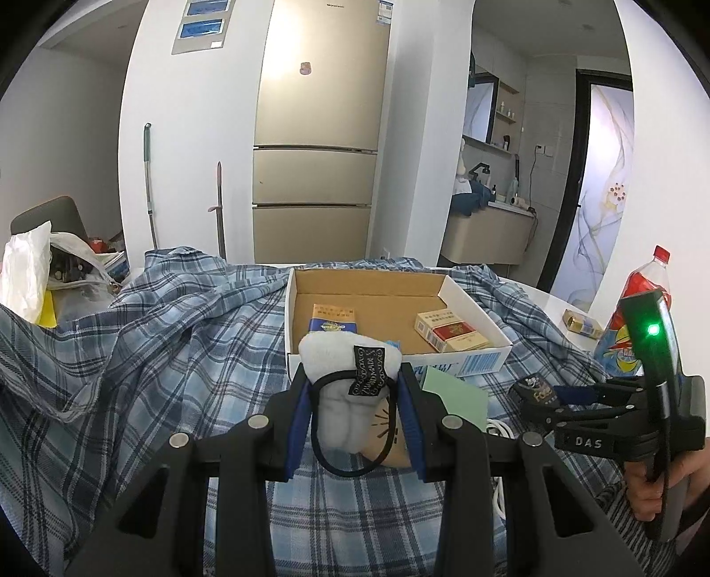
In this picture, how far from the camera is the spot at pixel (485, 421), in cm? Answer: 20.4 cm
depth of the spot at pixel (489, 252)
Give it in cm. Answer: 160.3 cm
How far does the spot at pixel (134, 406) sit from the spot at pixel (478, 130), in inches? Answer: 93.3 in
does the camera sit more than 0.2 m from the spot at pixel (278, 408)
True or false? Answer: False
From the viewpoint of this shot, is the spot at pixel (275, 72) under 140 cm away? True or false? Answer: True
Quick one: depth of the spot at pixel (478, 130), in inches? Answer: 66.1 in
